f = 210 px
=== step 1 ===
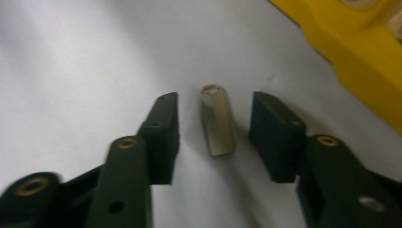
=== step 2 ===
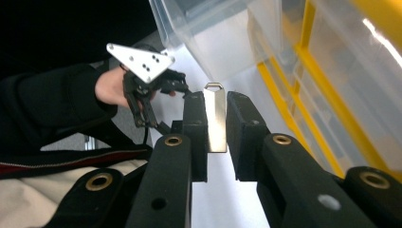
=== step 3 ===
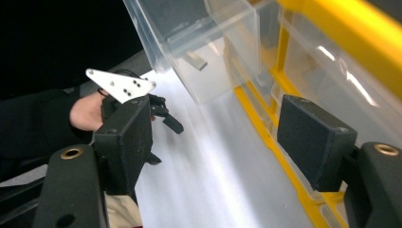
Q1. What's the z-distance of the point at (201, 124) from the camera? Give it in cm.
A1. 44.0

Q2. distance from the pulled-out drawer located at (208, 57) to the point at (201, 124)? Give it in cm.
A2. 28.6

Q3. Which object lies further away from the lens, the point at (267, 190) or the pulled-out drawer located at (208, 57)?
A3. point at (267, 190)

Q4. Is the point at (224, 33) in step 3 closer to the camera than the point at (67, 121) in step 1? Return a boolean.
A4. False

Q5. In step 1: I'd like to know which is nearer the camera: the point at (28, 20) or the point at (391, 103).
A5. point at (391, 103)

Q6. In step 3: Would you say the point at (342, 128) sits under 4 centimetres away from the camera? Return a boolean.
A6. False

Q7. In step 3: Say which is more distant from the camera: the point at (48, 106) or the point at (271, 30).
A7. point at (48, 106)

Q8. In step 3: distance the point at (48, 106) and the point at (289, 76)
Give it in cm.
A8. 38.6

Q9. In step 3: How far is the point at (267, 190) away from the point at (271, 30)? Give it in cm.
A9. 28.5

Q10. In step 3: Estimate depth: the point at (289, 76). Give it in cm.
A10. 18.7

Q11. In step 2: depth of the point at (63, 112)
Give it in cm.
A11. 38.9

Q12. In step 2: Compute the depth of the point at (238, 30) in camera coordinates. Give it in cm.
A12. 15.6

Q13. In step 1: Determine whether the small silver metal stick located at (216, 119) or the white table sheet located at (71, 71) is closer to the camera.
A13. small silver metal stick

